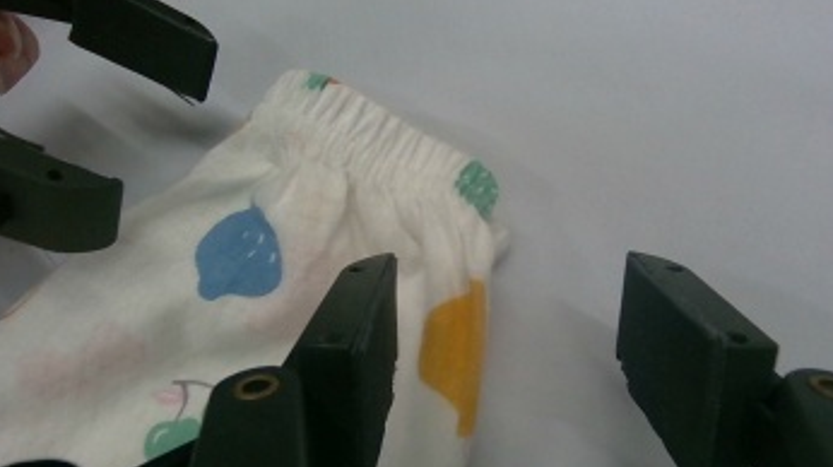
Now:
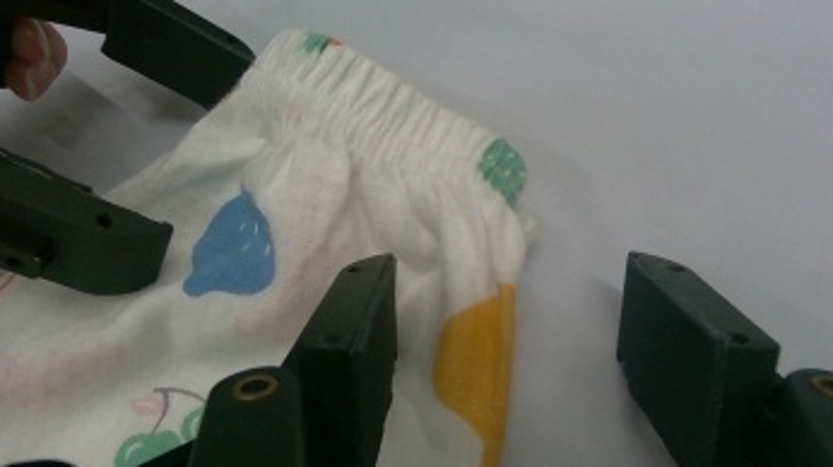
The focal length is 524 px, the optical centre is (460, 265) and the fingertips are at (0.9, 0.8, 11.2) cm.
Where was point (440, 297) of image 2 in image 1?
[423, 294]
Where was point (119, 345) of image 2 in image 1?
[141, 341]
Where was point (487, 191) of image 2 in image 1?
[462, 205]
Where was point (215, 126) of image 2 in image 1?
[229, 151]
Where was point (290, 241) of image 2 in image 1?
[295, 249]
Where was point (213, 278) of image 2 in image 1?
[225, 282]
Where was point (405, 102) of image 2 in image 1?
[393, 131]
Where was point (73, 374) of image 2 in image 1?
[102, 368]
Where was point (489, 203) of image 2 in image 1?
[464, 215]
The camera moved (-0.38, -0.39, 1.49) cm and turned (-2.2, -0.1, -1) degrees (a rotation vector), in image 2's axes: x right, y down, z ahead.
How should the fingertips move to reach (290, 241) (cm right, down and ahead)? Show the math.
Same point in image 1: (295, 249)
Lens distortion: small, but the parallax is too slight for a reliable depth
Depth: about 10.6 cm
Right of the camera = (x - centre x) * depth / focal length = (290 - 460) * 10.6 / 524 = -3.4 cm
Down from the camera = (y - centre y) * depth / focal length = (241 - 265) * 10.6 / 524 = -0.5 cm
From the fingertips = (right, down, depth) - fingertips = (-3.4, -0.5, 10.6) - (0.9, 0.8, 11.2) = (-4.3, -1.3, -0.6) cm
If I closed now, would that point be between the fingertips? maybe
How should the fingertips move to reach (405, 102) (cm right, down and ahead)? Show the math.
Same point in image 1: (393, 131)
Lens distortion: small
Without the rotation = (393, 131) rotated by (2.2, 0.1, 1) degrees = (396, 108)
Disparity in x = 396 - 405 = -9 px, too small to triangulate
Depth: about 12.0 cm
Right of the camera = (x - centre x) * depth / focal length = (405 - 460) * 12.0 / 524 = -1.3 cm
Down from the camera = (y - centre y) * depth / focal length = (102 - 265) * 12.0 / 524 = -3.7 cm
From the fingertips = (right, down, depth) - fingertips = (-1.3, -3.7, 12.0) - (0.9, 0.8, 11.2) = (-2.2, -4.5, 0.8) cm
If I closed now, would that point be between the fingertips? no
